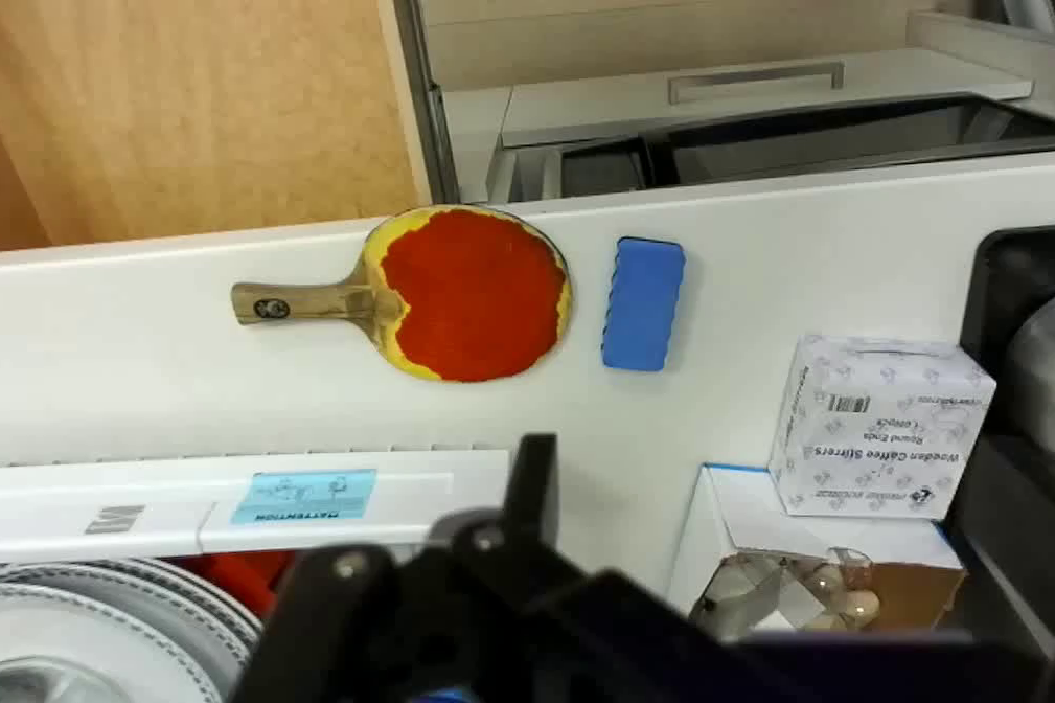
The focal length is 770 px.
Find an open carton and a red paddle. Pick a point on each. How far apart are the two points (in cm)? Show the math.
Open carton: at (717, 545), depth: about 65.3 cm
Red paddle: at (472, 298), depth: about 59.9 cm
Difference in the image plane: about 28.5 cm
Depth difference = 65.3 - 59.9 = 5.4 cm
Straight-line distance = sqrt(difference in the image plane^2 + depth difference^2) = sqrt(28.5^2 + 5.4^2) = 29.0 cm
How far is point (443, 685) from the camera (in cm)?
11.6
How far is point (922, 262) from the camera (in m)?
0.627
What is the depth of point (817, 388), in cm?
62.9
